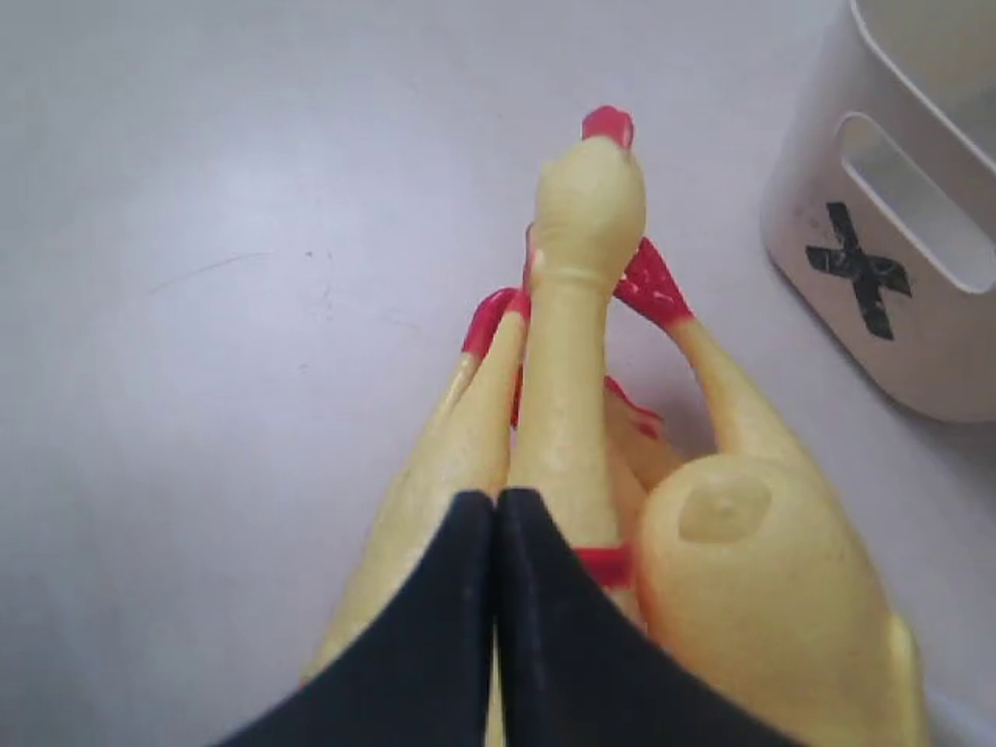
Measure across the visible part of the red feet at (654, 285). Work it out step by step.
True size ≈ 2.1 cm
Edges: (625, 302), (671, 276)
Size in pixels = sqrt((671 - 625)^2 + (302 - 276)^2) = 53 px
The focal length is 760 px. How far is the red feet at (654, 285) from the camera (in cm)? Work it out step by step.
Distance = focal length * true size / size in pixels = 760 * 2.1 / 53 = 30.1 cm
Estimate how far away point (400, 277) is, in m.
0.395
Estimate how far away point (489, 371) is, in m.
0.285
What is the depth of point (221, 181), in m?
0.425
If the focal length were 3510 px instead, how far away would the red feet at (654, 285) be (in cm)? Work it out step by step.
Distance = focal length * true size / size in pixels = 3510 * 2.1 / 53 = 139.1 cm
